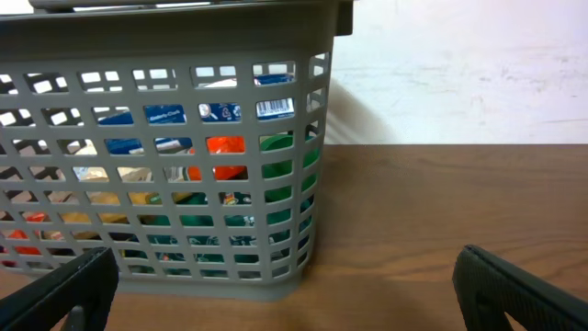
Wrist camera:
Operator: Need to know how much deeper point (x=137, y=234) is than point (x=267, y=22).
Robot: 10.3 cm
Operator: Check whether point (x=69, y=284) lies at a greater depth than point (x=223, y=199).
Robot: no
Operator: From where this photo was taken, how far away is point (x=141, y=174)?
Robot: 23.3 cm
